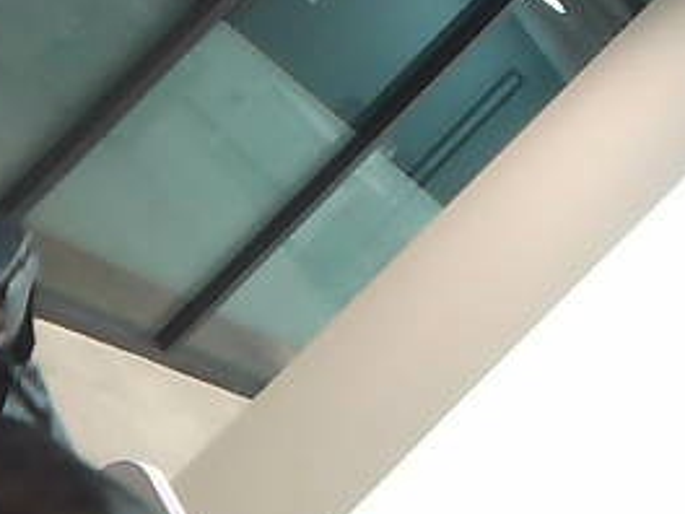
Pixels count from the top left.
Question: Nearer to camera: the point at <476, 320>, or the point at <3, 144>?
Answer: The point at <476, 320>.

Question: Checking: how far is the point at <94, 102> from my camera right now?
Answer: 3.71 metres.

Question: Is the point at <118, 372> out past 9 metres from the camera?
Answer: No.

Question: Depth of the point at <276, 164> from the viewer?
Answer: 4.28 metres.

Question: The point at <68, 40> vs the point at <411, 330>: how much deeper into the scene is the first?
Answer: 1.15 metres.

